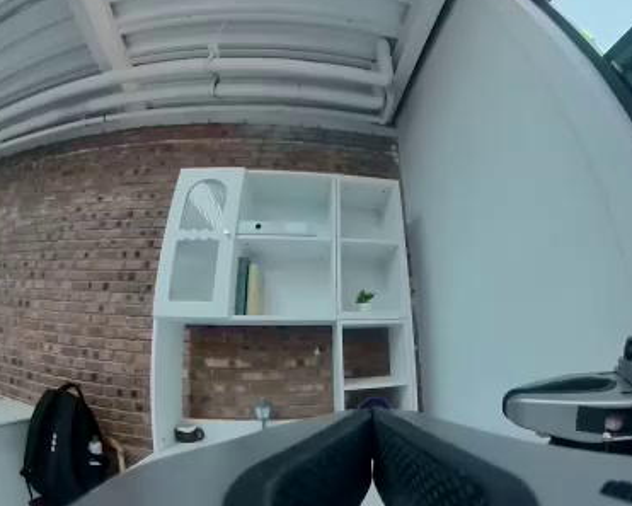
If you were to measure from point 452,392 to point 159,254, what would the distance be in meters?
1.65

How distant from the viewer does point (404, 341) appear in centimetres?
97.9

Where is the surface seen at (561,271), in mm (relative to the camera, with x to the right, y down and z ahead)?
(672, 33, 515)

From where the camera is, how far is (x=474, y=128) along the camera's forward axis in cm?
94.9

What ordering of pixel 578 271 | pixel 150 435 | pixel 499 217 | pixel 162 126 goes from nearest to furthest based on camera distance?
1. pixel 578 271
2. pixel 499 217
3. pixel 150 435
4. pixel 162 126

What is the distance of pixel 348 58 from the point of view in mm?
1569

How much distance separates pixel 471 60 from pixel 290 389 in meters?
1.82

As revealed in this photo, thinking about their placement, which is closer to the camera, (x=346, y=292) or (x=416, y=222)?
(x=346, y=292)

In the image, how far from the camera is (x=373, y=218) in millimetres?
1417

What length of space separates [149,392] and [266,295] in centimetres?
79.9

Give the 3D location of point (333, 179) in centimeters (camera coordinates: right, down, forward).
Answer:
(7.4, -34.9, 121.8)

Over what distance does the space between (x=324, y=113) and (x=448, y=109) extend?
2.587 feet

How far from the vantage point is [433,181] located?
1284mm

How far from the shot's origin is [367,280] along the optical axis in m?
1.26

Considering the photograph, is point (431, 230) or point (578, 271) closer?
point (578, 271)

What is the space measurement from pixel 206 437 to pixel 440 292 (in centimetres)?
129.9

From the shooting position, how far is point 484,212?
2.858 feet

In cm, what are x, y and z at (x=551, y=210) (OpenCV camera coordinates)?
(67.5, -15.0, 56.5)

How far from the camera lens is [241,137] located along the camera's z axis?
5.579ft

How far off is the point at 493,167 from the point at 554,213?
0.35 meters

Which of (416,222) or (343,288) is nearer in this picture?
(343,288)

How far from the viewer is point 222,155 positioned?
64.26 inches

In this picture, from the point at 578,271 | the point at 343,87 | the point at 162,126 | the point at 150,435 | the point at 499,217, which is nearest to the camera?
the point at 578,271
